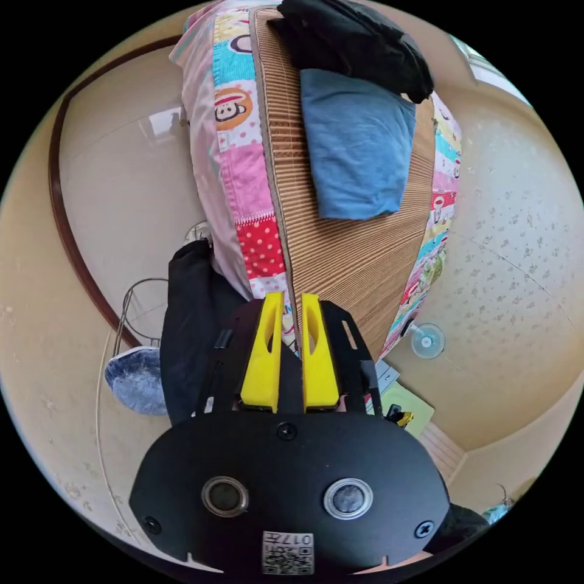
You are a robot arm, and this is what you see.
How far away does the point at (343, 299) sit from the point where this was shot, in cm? 59.3 cm
